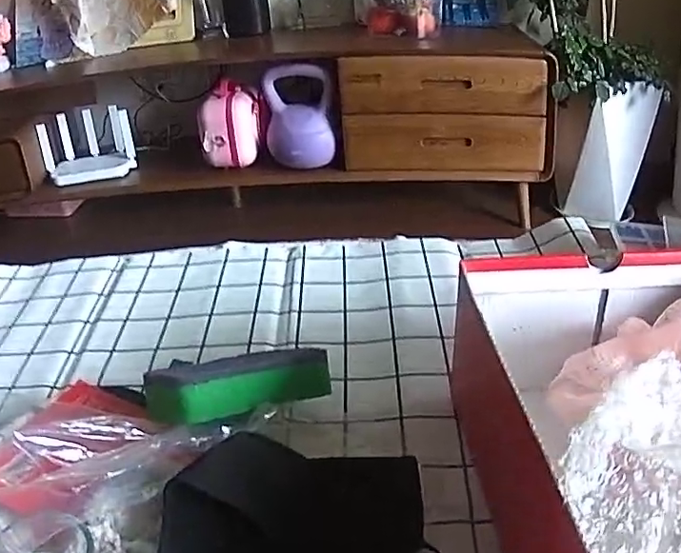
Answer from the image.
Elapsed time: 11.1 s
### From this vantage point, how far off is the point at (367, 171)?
About 1.783 meters

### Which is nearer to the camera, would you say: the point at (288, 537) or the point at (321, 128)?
The point at (288, 537)

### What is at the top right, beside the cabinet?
It is a leafy green plant in a tall white pot.

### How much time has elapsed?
The elapsed time is 11.1 s.

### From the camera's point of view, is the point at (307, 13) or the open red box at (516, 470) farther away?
The point at (307, 13)

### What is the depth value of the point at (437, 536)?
About 0.386 meters

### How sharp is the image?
Somewhat soft and grainy.

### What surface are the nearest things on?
They are on a white cloth with a dark grid pattern.

